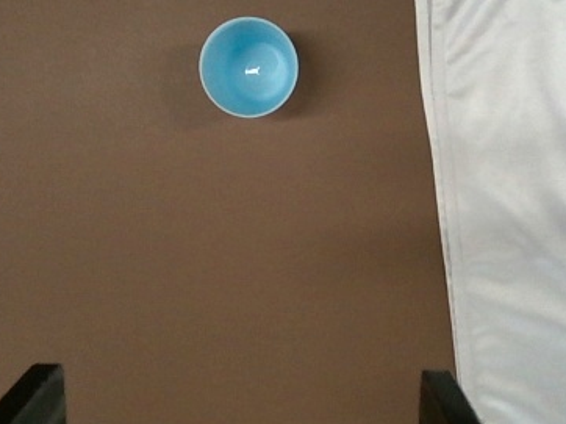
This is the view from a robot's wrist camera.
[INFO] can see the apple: no
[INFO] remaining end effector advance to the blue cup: 16 inches
